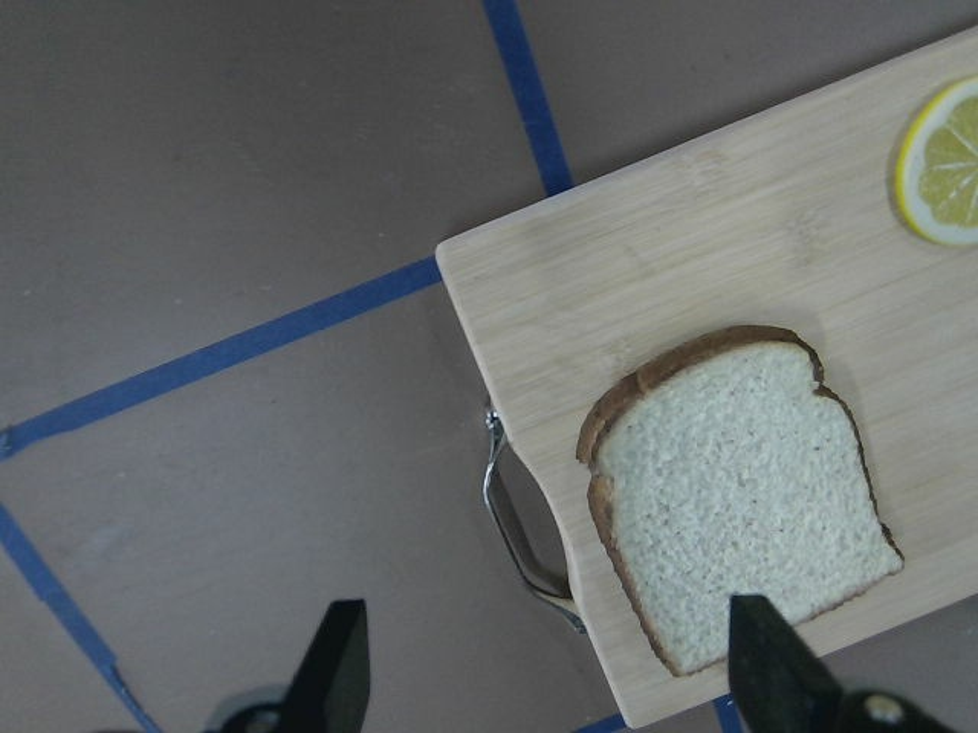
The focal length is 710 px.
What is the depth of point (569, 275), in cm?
24.2
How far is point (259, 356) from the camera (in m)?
0.254
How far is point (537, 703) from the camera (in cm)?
32.7
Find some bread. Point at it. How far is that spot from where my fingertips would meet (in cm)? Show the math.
Where the fingertips would meet: at (544, 622), depth: about 16.0 cm
Bread: at (722, 451), depth: about 26.6 cm
Forward = object depth - fingertip depth = 26.6 - 16.0 = 10.6 cm
Right of the fingertips: about 7.4 cm
Down from the fingertips: about -2.6 cm
Distance = sqrt(forward^2 + right^2 + down^2) = sqrt(10.6^2 + 7.4^2 + (-2.6)^2) = 13.2 cm
